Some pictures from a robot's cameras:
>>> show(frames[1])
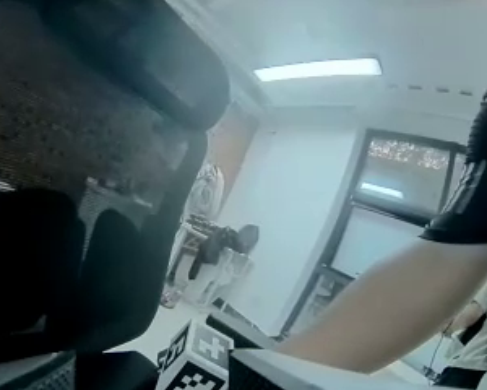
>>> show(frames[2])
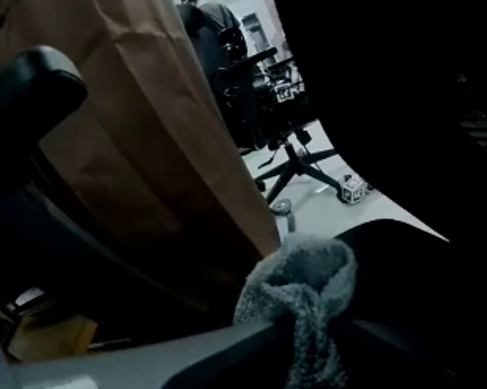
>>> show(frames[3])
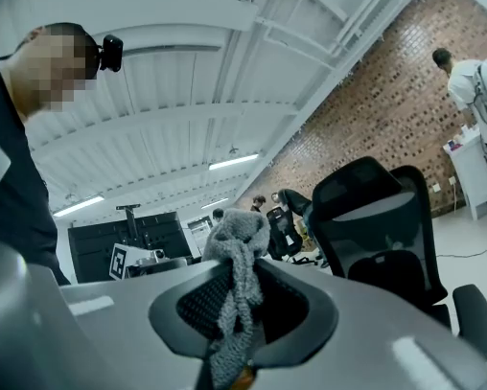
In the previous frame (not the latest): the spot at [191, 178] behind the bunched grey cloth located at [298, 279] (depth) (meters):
0.37
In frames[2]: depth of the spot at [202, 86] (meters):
0.58
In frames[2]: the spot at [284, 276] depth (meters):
0.10
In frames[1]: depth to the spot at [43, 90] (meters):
0.23
